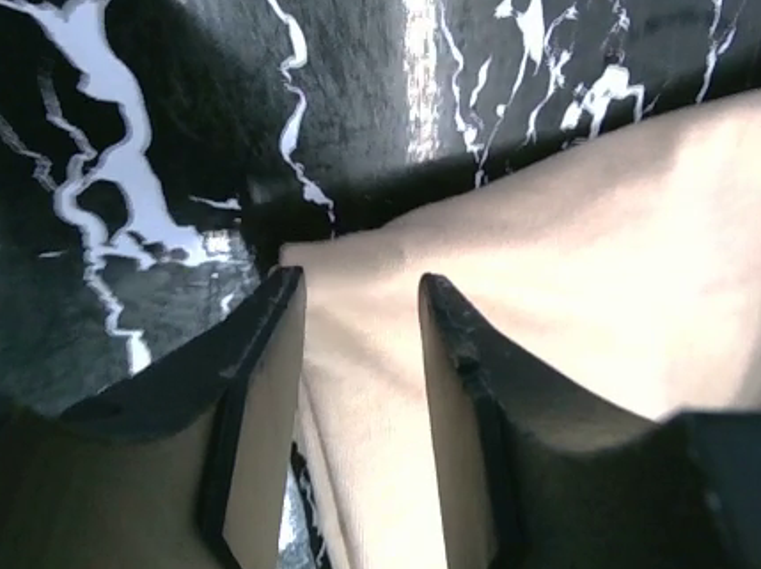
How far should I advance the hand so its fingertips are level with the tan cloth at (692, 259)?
44 mm

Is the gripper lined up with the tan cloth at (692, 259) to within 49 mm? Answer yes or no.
no

